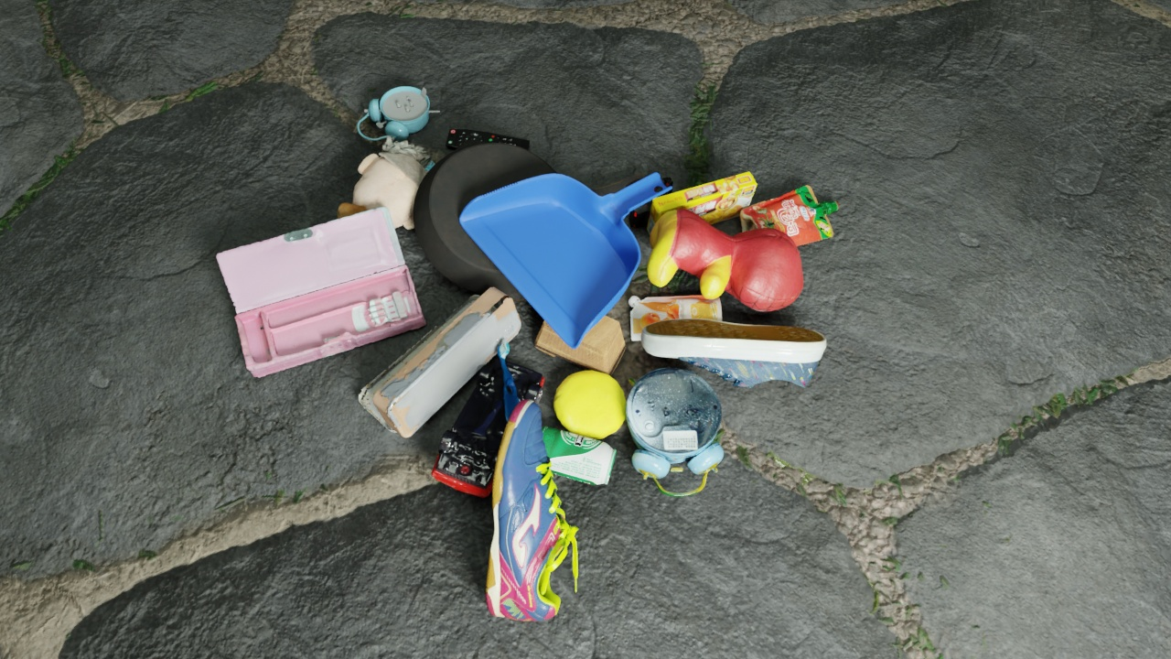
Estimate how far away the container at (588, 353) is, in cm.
109.1
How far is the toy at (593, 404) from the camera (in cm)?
105.5
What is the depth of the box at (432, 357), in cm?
105.3
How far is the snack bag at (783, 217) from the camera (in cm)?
121.6
